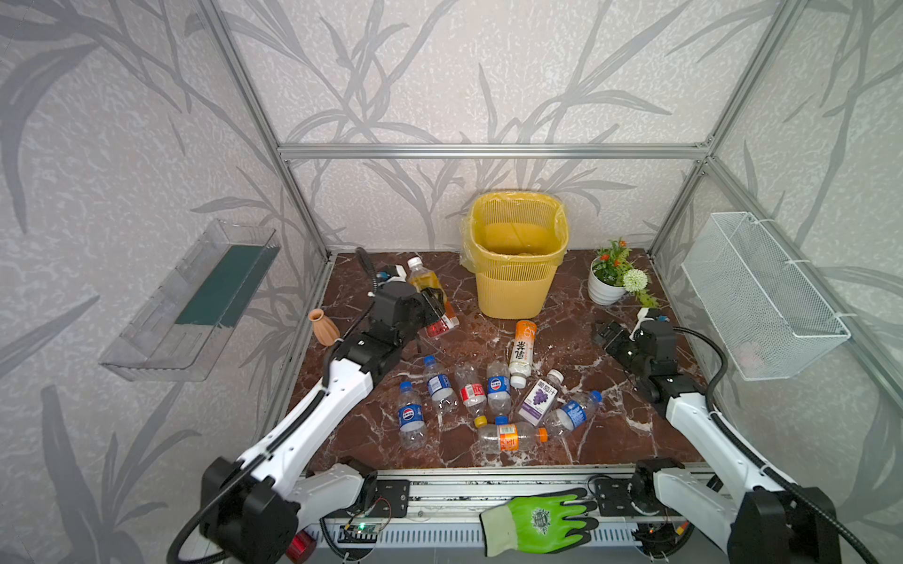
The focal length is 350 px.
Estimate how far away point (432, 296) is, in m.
0.702
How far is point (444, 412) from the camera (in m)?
0.846
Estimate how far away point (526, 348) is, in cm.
93.6
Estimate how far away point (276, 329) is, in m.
0.992
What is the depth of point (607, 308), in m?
1.081
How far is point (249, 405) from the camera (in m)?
0.876
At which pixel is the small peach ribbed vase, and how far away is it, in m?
(327, 332), 0.943 m
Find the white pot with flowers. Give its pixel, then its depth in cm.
(612, 275), 105.2 cm
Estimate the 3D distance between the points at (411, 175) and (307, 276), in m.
0.500
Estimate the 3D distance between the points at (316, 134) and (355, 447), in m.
0.816
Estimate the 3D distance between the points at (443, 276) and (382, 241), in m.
0.268
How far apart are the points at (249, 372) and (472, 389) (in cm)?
56.9
